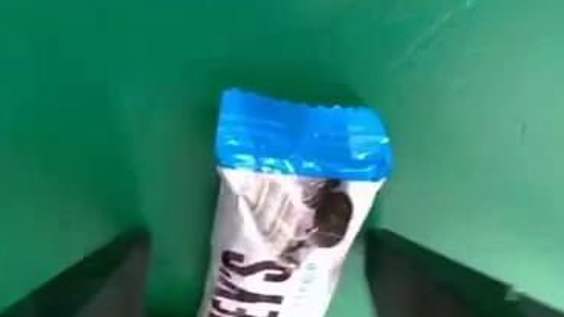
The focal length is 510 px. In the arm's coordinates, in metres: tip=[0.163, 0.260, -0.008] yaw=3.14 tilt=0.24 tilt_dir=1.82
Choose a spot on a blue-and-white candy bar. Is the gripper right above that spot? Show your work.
Blue-and-white candy bar: at (283, 265)
Where the gripper would land: (264, 252)
Error right in the picture ≈ 0.002 m
Error up in the picture ≈ 0.008 m, after correcting for the viewing angle (in raw pixels, the point is below the landing spot)
Picture right, in the arm's axes = (cos(yaw), sin(yaw)) = (cos(3.14), sin(3.14)) = (-1.000, 0.002)
Picture up, in the arm's axes = (-sin(yaw), cos(yaw)) = (-0.002, -1.000)
Move = error right × picture right + error up × picture up = 0.002 × (-1.000, 0.002) + 0.008 × (-0.002, -1.000) = (-0.002, -0.008) m
Goal = tip + move = (0.163, 0.260) + (-0.002, -0.008) = (0.161, 0.252) m
Distance to move = √((-0.002)² + (-0.008)²) = 0.008 m
Lined up (within 0.02 m)? 0.008 < 0.02, so yes
